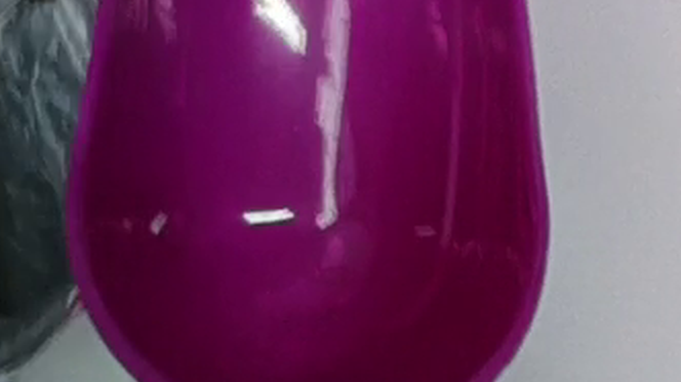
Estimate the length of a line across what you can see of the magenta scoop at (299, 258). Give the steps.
Real size: about 5.7 cm
Edges: (72, 258), (544, 258)
Apparent size = 544 - 72 = 472 px
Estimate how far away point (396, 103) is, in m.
0.11
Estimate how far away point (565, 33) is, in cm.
62.9
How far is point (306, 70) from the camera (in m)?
0.12
